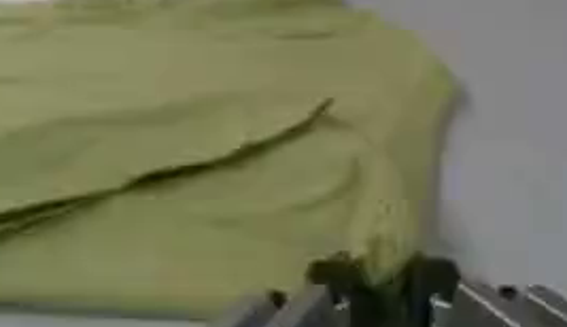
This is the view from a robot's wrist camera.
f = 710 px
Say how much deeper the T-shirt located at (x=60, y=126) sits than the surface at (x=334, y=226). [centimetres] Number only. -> 5.7
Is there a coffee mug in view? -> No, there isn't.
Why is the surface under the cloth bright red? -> It isn't red; it's pale grey or white.
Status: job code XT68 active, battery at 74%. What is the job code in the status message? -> XT68
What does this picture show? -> A gripper at the bottom edge is pinching a piece of yellow-green fabric, which looks like a folded garment, lying on a pale surface.
